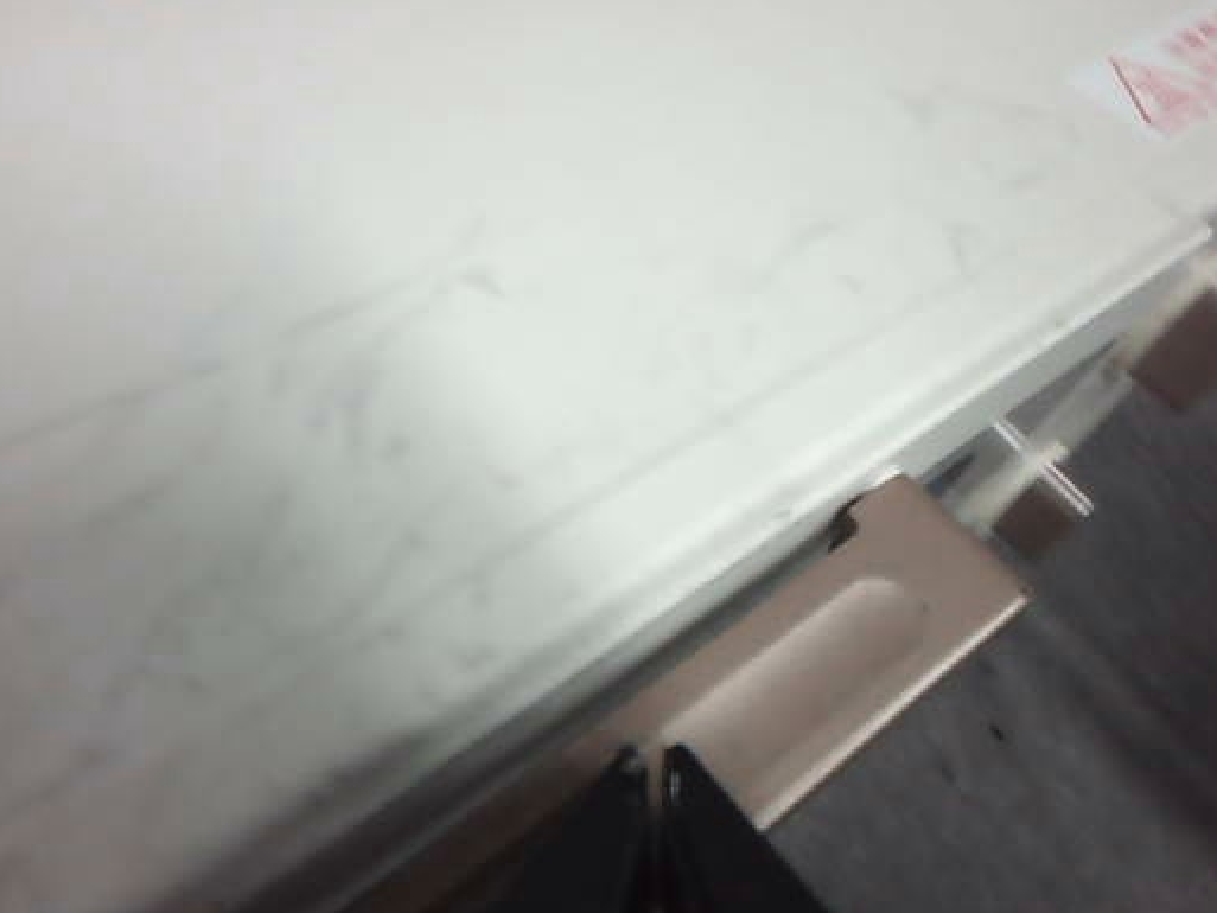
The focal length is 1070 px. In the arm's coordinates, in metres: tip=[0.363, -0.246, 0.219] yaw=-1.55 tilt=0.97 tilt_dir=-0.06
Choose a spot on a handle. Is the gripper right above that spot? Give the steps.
Handle: pixel (838, 662)
Where the gripper would land: (655, 740)
Gap right in the picture ≈ 0.024 m
Gap up in the picture ≈ 0.010 m
Picture right, in the arm's axes = (cos(yaw), sin(yaw)) = (cos(-1.55), sin(-1.55)) = (0.021, -1.000)
Picture up, in the arm's axes = (-sin(yaw), cos(yaw)) = (1.000, 0.021)
Move = gap right × picture right + gap up × picture up = 0.024 × (0.021, -1.000) + 0.010 × (1.000, 0.021) = (0.011, -0.024) m
New position = tip + move = (0.363, -0.246) + (0.011, -0.024) = (0.374, -0.270) m
Distance to move = √(0.011² + (-0.024)²) = 0.026 m
Lined up (within 0.02 m)? 0.026 ≥ 0.02, so no
